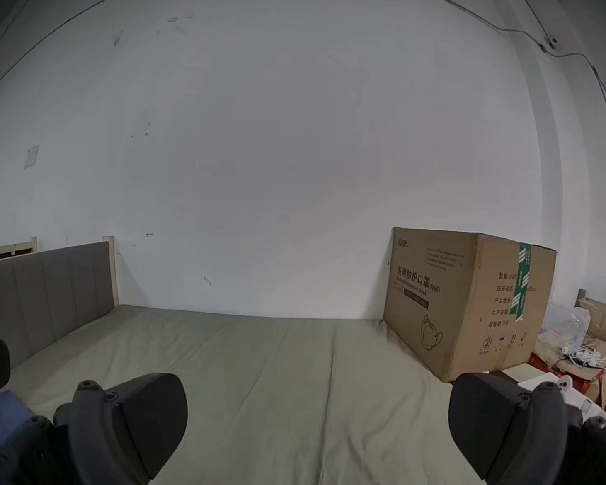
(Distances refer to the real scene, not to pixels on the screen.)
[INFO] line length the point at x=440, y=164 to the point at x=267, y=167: 36.8 in
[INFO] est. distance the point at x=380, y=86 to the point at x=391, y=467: 60.7 in
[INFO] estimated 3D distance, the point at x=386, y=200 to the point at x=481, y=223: 27.0 in
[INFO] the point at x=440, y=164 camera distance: 44.6 in
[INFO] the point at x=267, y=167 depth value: 42.9 in
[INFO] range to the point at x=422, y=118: 43.4 in
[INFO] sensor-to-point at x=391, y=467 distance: 11.8 in
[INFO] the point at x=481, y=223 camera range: 46.5 in
